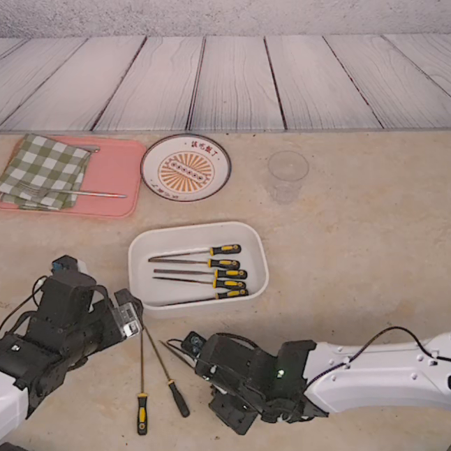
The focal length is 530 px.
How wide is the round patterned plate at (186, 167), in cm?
18.7
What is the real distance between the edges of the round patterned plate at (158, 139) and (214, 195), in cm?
19.1
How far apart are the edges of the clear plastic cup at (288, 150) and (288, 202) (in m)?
0.110
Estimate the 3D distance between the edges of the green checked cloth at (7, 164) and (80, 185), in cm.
17.3
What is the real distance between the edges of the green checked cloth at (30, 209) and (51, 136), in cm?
18.5
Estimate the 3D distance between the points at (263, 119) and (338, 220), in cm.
30.7
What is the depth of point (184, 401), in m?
0.844
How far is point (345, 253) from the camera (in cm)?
102.8
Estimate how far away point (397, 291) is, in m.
0.979
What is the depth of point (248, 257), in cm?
101.0
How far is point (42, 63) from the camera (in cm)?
112.8
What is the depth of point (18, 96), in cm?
119.2
